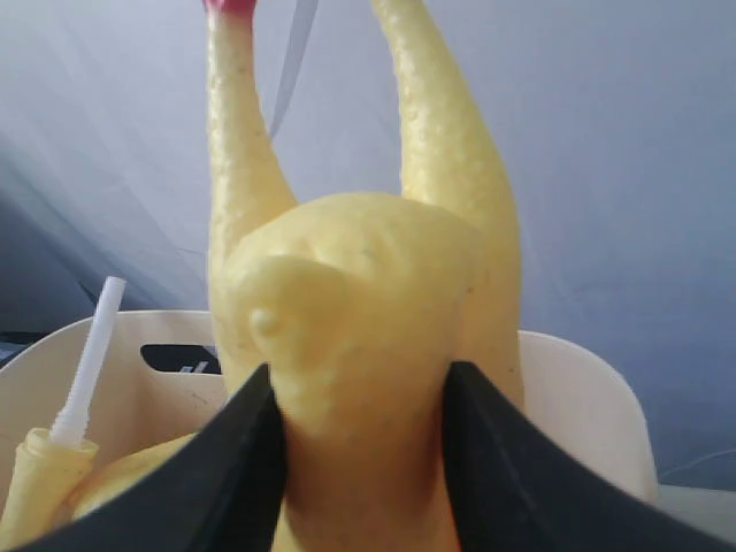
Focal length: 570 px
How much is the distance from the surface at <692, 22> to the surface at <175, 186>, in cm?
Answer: 42.4 centimetres
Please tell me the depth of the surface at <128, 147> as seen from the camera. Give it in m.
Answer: 0.525 metres
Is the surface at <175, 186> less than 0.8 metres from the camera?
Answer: yep
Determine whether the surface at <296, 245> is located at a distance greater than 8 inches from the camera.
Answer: nope
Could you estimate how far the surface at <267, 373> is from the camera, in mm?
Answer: 110 millimetres
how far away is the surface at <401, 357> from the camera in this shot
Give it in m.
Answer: 0.099 metres
